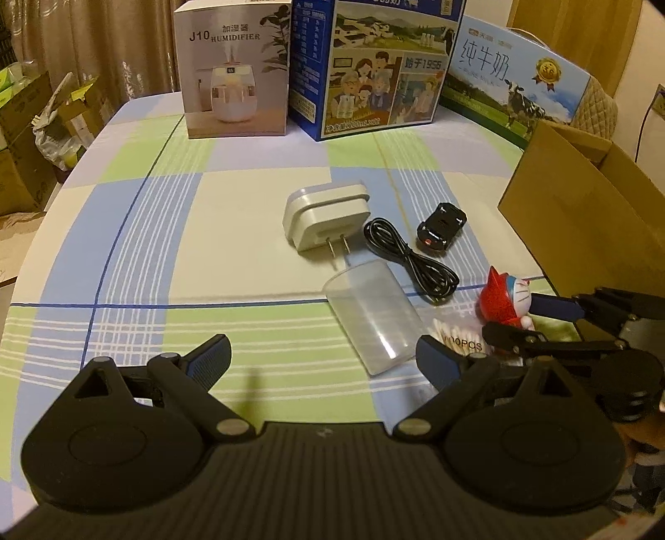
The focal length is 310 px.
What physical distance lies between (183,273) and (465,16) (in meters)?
0.585

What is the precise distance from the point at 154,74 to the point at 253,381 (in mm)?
1458

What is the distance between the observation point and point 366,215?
9.28 inches

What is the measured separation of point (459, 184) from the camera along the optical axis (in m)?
0.352

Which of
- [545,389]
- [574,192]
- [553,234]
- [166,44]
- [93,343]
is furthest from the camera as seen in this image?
[166,44]

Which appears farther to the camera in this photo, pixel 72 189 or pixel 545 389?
pixel 72 189

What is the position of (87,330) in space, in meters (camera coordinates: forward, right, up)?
(0.193, -0.191, -0.054)

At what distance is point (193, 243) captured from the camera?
0.848 ft

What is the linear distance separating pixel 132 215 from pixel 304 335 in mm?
215

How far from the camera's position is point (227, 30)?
256mm

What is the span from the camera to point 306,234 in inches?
9.00

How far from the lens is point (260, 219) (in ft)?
0.926

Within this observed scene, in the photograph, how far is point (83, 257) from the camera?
0.767ft

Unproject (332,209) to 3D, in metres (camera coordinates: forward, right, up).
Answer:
(0.221, 0.006, 0.038)

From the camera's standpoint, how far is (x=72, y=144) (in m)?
0.637

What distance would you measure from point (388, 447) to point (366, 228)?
22.3 cm

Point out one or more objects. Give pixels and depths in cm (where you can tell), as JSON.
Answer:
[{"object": "white plug adapter", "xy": [324, 216], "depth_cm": 21.9}, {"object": "black cable", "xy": [412, 258]}, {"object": "clear plastic cup", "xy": [370, 316]}]

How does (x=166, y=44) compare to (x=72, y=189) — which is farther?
(x=166, y=44)
